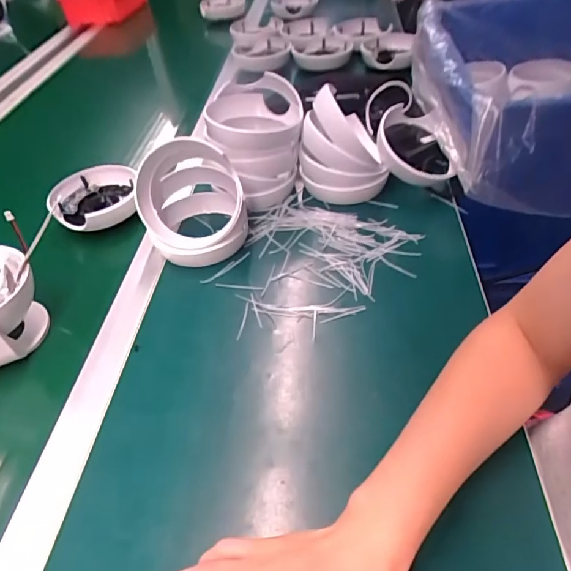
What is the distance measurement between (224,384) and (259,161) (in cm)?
27.2

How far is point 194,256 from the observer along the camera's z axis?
0.509 m

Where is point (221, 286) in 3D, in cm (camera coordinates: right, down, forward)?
(-7.0, 0.2, 49.6)

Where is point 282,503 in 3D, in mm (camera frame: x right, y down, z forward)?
(-2, 159, 325)

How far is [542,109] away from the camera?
0.503 metres

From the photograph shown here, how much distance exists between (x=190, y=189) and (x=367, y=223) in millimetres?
222

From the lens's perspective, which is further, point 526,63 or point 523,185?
point 526,63

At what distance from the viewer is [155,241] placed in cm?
51.1

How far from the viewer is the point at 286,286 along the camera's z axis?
1.599 ft

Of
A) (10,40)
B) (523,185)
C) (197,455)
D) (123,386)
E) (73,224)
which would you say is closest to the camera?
(197,455)

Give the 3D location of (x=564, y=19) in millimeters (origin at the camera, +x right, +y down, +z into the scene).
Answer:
(476, -452, 776)

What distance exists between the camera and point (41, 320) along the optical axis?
0.482 metres

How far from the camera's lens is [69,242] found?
585 millimetres

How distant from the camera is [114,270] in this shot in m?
0.595

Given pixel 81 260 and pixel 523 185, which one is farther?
pixel 81 260

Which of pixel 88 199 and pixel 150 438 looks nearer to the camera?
pixel 150 438

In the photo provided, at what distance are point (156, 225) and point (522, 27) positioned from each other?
2.377ft

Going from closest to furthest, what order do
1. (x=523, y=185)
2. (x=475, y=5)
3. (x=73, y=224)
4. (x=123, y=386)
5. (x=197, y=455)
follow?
(x=197, y=455), (x=123, y=386), (x=523, y=185), (x=73, y=224), (x=475, y=5)

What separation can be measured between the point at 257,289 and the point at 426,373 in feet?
0.635

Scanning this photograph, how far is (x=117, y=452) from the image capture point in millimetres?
361

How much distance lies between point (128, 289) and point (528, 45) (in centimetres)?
78.5

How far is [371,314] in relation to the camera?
45.1cm

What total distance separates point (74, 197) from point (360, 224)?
0.385 meters
